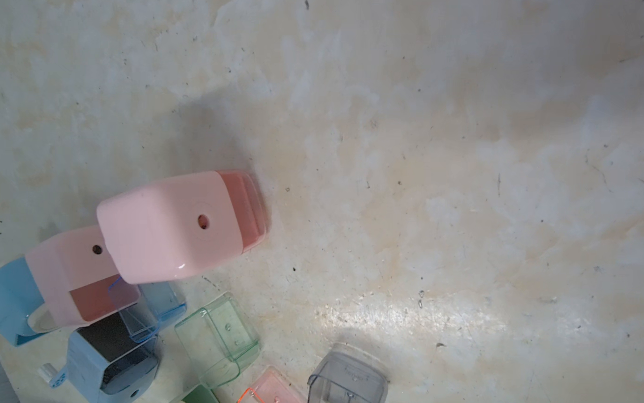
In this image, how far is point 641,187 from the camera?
0.138 metres

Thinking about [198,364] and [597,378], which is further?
[198,364]

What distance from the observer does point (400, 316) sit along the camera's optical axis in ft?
0.678

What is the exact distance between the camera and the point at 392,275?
0.672 feet

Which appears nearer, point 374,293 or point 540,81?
point 540,81

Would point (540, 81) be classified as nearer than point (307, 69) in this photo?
Yes

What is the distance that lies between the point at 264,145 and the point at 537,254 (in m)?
0.186

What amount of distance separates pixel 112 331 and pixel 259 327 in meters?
0.152

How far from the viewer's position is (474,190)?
173 mm

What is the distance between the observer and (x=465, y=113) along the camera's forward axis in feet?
0.557

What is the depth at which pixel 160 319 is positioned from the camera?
30.6 centimetres

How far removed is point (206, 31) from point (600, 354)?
310 millimetres

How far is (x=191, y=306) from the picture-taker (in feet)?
0.998

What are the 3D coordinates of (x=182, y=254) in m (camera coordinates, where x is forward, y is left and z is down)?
(0.181, 0.077, 0.029)

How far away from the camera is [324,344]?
0.792ft

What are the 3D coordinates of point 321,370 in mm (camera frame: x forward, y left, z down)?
(214, 0, 113)

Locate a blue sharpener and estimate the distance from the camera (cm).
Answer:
(112, 372), 31.0 cm

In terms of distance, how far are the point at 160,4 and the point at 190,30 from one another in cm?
3.1
